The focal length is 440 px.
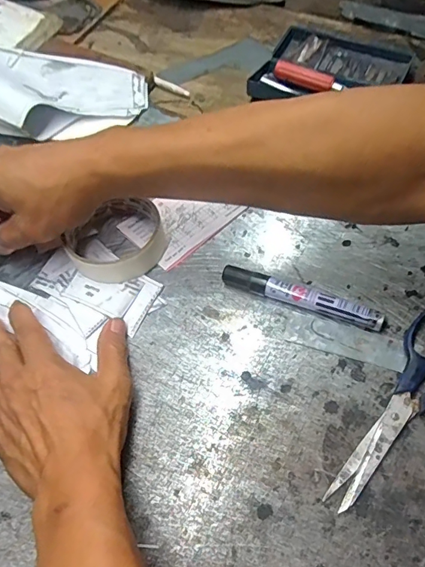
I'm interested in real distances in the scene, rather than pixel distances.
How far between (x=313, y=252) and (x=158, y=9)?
1.535 feet

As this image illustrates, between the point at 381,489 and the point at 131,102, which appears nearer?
the point at 381,489

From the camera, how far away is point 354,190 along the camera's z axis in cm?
28.4

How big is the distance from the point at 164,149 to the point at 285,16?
0.445m

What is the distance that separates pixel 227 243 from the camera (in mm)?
400

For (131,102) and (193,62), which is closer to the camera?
(131,102)

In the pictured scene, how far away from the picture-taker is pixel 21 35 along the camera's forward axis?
0.581 meters

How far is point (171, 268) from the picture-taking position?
0.392m

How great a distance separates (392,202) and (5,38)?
50.5 centimetres

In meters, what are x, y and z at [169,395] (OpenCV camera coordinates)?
(-0.031, 0.087, 0.324)

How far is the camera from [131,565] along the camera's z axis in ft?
0.658

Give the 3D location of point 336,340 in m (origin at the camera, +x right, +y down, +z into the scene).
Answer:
(0.097, 0.048, 0.329)

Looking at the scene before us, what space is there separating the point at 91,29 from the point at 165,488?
1.990 ft

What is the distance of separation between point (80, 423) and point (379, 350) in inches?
8.56

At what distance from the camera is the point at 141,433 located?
0.308m

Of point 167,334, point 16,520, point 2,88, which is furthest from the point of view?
point 2,88

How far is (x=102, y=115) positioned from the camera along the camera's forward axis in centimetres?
50.1

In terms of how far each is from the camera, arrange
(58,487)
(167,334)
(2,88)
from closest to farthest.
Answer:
1. (58,487)
2. (167,334)
3. (2,88)

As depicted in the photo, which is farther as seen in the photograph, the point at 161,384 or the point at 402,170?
the point at 161,384

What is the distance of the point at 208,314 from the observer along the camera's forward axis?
0.361 metres

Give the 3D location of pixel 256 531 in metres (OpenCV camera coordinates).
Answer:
(0.028, 0.162, 0.259)

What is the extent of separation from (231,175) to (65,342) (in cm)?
17.9

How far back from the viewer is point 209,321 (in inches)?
14.04
